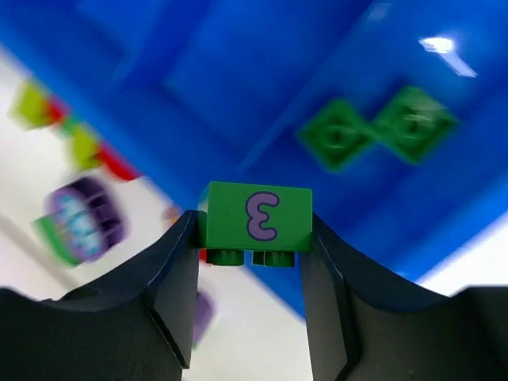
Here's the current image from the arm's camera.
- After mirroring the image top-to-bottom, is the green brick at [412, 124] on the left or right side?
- right
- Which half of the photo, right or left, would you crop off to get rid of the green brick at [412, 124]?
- right
